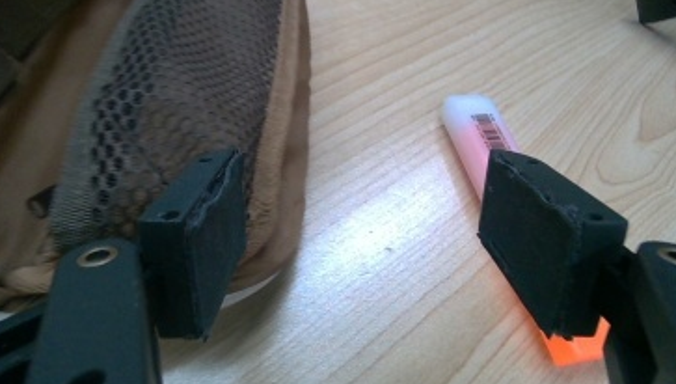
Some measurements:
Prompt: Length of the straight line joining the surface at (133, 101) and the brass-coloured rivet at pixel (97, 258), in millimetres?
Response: 60 millimeters.

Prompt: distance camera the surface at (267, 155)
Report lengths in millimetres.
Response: 129 millimeters.

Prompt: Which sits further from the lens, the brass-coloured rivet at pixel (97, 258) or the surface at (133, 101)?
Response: The surface at (133, 101).

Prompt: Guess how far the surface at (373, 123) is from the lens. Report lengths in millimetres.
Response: 195 millimeters.

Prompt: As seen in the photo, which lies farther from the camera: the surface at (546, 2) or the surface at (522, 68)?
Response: The surface at (546, 2).

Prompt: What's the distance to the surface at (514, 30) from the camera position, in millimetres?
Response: 253 millimeters.

